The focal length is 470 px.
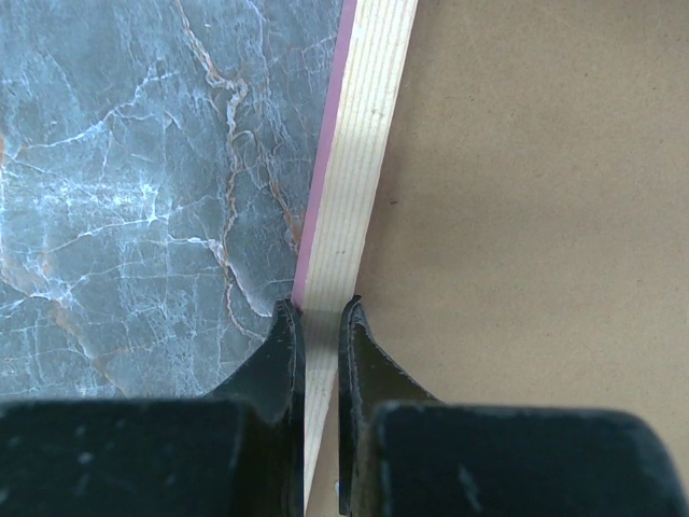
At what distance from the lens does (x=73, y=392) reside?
0.501 ft

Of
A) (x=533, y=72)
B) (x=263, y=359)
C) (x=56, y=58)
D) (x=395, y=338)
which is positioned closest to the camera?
(x=263, y=359)

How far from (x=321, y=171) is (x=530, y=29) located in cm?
7.6

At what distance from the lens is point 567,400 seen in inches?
7.62

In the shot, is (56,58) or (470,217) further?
(470,217)

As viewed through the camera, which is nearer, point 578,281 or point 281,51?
point 281,51

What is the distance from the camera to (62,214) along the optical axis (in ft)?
0.437

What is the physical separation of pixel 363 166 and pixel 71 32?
3.30 inches

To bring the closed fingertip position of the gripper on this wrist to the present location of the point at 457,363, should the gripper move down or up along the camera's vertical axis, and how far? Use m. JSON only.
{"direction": "down", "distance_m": 0.022}

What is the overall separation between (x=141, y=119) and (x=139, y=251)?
4.0 centimetres

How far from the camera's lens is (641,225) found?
0.554ft

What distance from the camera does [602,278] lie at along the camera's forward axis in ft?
0.572

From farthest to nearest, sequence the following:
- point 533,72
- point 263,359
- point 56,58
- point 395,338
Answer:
point 395,338
point 533,72
point 56,58
point 263,359

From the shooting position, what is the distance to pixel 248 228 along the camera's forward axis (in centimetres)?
14.6

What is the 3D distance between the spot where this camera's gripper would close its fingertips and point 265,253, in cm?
2.7

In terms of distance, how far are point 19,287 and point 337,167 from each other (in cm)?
10.3

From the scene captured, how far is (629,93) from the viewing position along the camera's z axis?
0.150 meters

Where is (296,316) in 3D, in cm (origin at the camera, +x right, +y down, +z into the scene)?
(-1.3, 1.6, 12.7)

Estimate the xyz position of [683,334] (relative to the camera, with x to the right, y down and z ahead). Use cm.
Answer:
(13.7, 3.1, 19.1)

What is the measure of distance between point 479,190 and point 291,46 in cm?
7.3

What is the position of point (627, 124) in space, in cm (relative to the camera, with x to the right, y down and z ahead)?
(9.2, -4.4, 15.4)

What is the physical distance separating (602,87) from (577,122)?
0.48 inches

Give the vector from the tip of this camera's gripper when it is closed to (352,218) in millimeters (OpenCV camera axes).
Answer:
(9, -28, -20)

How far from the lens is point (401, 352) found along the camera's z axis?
170mm

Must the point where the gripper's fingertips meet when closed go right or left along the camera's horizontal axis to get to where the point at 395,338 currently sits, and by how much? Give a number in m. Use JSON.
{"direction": "right", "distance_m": 0.025}

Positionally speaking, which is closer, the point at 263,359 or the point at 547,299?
the point at 263,359

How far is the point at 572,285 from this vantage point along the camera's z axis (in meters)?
0.173
